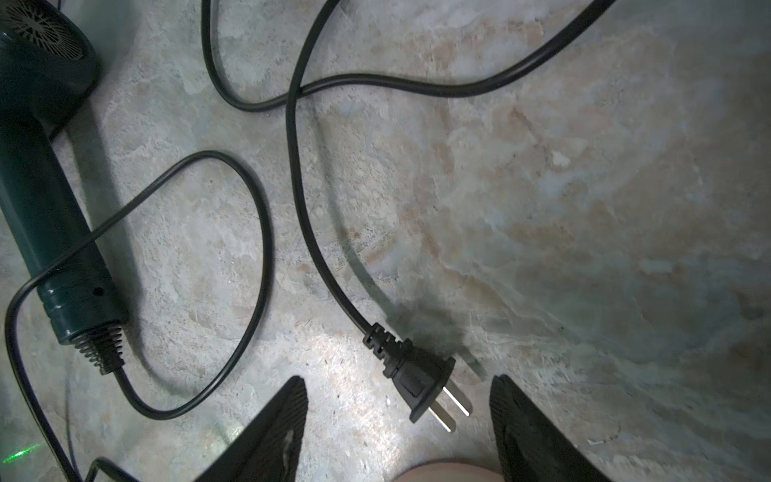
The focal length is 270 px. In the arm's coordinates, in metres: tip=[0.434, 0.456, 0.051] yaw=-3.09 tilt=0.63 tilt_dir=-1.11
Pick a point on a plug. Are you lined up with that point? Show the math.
Plug: pixel (419, 372)
Going straight down, the gripper lands at: (407, 371)
Offset right in the image ≈ 0.005 m
Offset up in the image ≈ 0.001 m
Image right, in the arm's axes = (cos(yaw), sin(yaw)) = (cos(-3.09), sin(-3.09)) = (-0.999, -0.052)
Image up, in the arm's axes = (-sin(yaw), cos(yaw)) = (0.052, -0.999)
Move = offset right × image right + offset up × image up = 0.005 × (-0.999, -0.052) + 0.001 × (0.052, -0.999) = (-0.005, -0.001) m
Target = tip + move = (0.434, 0.456) + (-0.005, -0.001) = (0.429, 0.455) m
Length of the move = √((-0.005)² + (-0.001)²) = 0.005 m
Lined up (within 0.02 m)? 0.005 < 0.02, so yes
